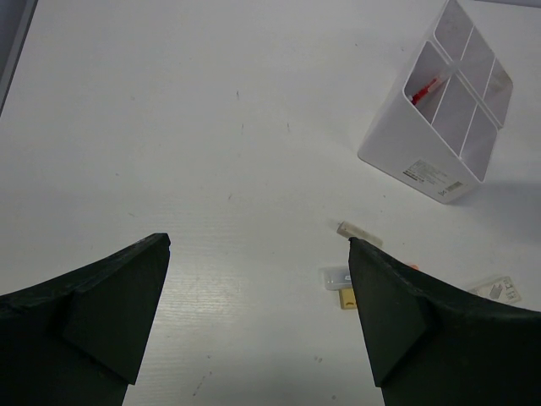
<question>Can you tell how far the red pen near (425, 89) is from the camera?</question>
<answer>~0.403 metres</answer>
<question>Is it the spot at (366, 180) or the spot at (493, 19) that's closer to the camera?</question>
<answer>The spot at (366, 180)</answer>
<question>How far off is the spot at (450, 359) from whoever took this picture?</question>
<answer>~0.065 metres</answer>
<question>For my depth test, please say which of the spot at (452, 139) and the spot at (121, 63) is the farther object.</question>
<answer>The spot at (121, 63)</answer>
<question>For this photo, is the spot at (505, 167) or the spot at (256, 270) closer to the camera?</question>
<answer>The spot at (256, 270)</answer>
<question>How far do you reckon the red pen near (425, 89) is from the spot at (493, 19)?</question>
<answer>~0.375 metres</answer>
